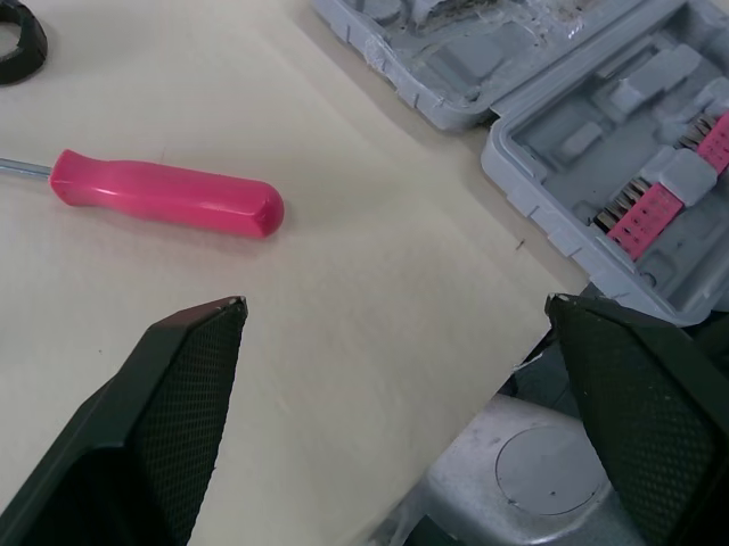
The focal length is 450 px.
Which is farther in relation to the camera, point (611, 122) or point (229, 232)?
point (611, 122)

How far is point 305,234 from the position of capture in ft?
0.625

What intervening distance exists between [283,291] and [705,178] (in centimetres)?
20.2

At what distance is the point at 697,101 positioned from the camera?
242 millimetres

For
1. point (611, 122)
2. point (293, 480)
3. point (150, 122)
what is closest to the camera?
point (293, 480)

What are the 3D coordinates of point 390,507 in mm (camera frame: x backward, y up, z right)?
(-153, -80, 10)

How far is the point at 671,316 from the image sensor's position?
0.174 m

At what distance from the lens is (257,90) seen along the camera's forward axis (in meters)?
0.217

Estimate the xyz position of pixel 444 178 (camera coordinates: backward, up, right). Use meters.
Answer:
(-0.210, 0.045, 0.039)

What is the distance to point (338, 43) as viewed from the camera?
233 mm

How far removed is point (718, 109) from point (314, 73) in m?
0.216

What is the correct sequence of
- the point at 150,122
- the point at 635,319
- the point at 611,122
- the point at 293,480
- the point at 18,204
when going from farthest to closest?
the point at 611,122, the point at 150,122, the point at 18,204, the point at 293,480, the point at 635,319

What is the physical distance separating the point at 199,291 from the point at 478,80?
0.567 feet

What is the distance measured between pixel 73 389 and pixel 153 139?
0.109 meters

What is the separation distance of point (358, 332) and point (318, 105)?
0.377 ft

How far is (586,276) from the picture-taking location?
196 mm

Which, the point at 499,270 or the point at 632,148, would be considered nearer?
the point at 499,270

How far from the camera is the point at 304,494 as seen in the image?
0.496ft

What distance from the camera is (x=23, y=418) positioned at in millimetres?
146

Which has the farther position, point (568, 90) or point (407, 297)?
point (568, 90)

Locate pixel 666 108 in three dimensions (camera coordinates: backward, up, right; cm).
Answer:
(-23.7, 8.9, 16.5)

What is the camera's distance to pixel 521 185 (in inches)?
7.63

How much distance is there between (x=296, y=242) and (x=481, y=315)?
0.083 m
